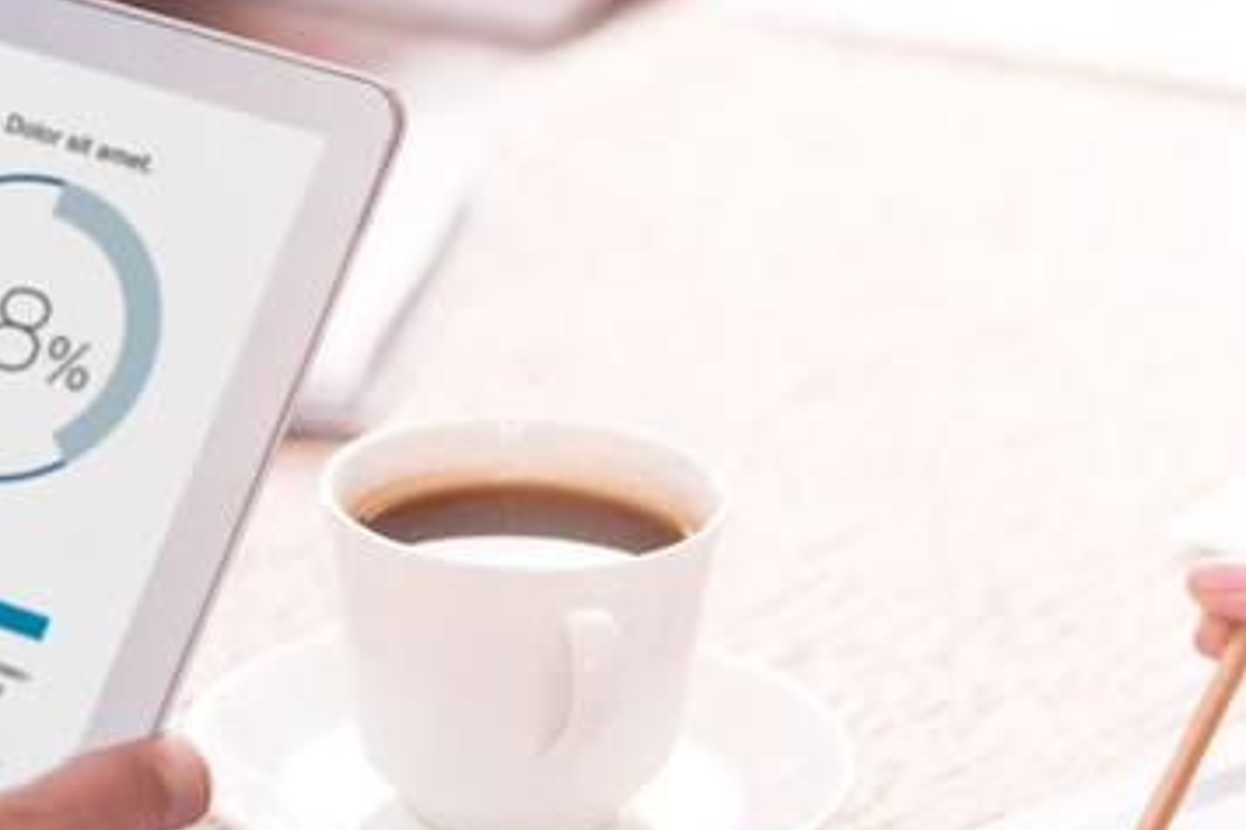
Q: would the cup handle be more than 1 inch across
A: nope
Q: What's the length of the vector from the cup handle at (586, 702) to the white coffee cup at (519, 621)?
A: around 0.9 inches
